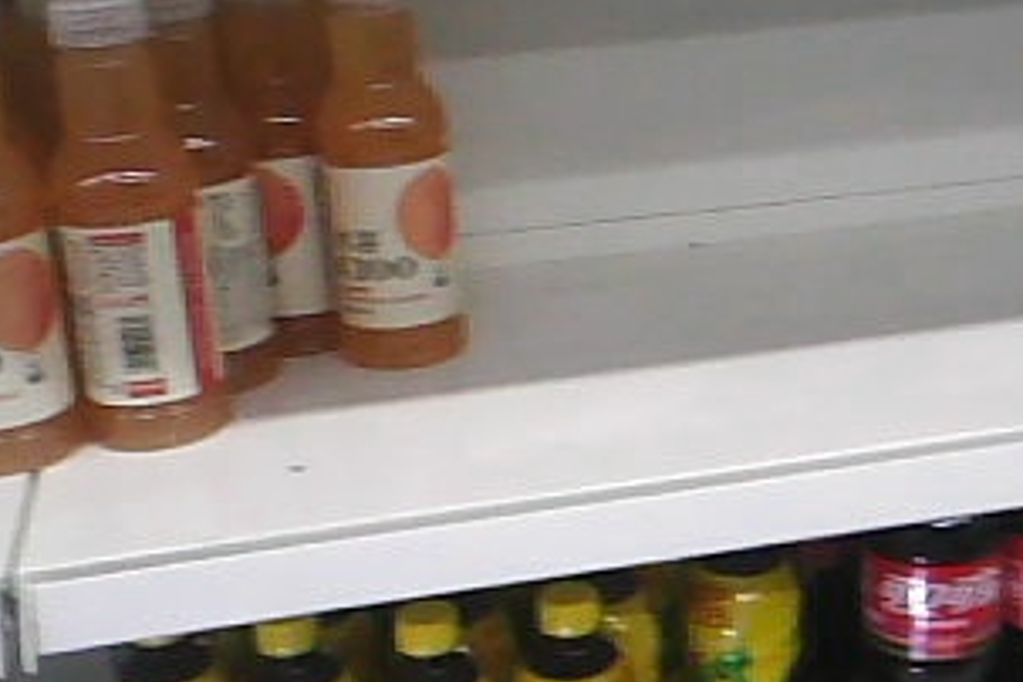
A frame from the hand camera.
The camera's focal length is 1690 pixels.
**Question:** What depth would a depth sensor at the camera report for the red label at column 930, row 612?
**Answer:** I'd say 933mm.

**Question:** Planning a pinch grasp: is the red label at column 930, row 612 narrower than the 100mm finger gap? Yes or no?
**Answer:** Yes

